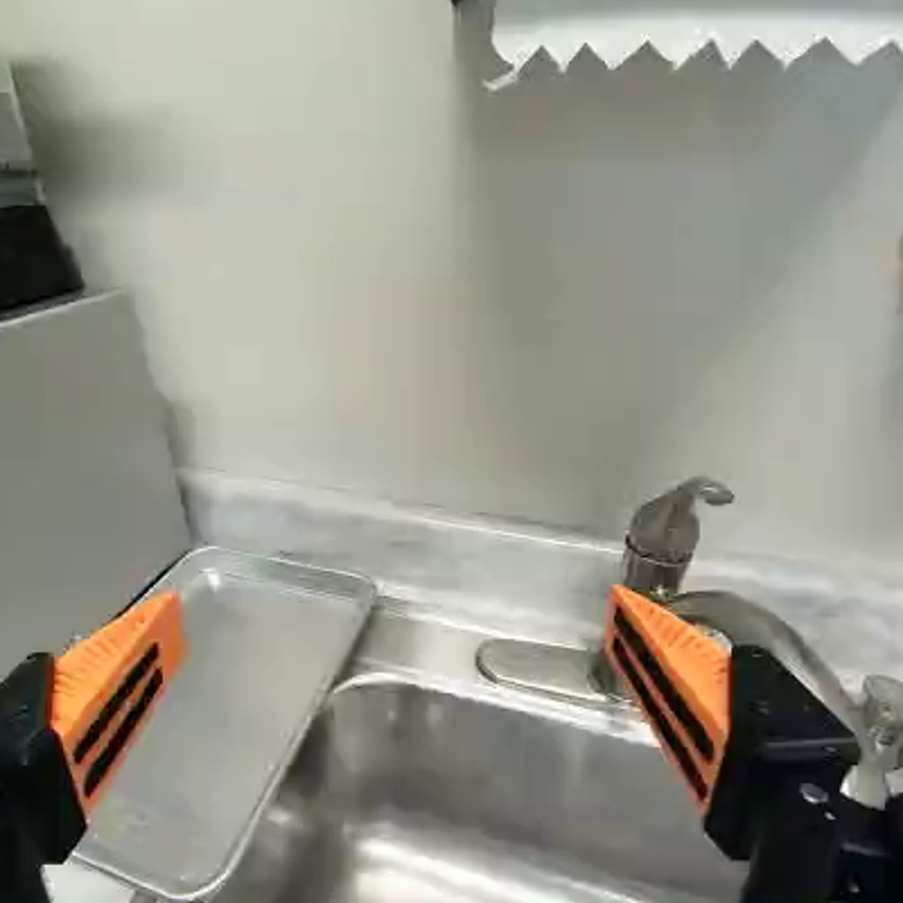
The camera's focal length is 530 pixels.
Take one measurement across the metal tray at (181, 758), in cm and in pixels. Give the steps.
Real size ≈ 30.1 cm
Endpoints: (122, 877), (280, 560)
Apparent size = √((280 − 122)² + (877 − 560)²) = 354 px
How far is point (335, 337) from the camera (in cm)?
49.4
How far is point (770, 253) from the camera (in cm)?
36.3
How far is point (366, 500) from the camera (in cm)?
56.4
